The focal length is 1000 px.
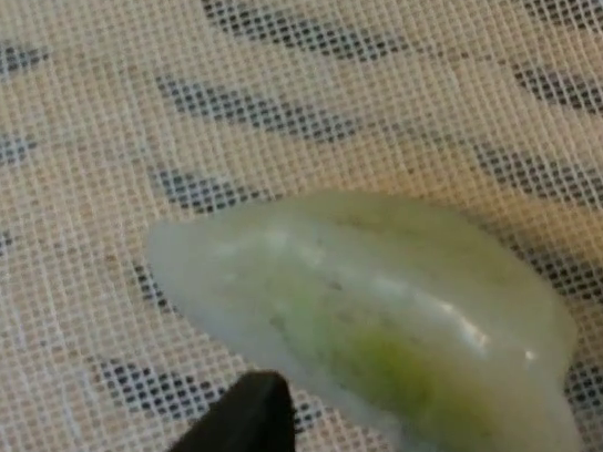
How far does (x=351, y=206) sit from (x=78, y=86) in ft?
0.158

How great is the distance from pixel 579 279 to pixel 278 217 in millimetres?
44

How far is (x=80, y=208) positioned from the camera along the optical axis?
14.9 cm

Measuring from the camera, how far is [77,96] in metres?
0.152

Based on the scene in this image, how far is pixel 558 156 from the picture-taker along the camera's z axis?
0.141 m

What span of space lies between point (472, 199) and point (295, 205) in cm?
2.7

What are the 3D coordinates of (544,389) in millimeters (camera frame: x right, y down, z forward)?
(28, 19, 114)

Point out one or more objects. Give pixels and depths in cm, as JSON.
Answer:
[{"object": "dumpling", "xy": [370, 331], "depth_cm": 12.3}]

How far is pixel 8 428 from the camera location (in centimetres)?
14.3

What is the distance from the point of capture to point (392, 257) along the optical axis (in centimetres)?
12.2

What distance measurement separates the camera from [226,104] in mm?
149

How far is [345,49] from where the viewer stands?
147 mm

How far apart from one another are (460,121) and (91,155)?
0.053m

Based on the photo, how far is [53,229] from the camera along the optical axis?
0.489ft

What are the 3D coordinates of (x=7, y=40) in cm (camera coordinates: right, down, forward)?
(-4.3, -2.8, 15.5)
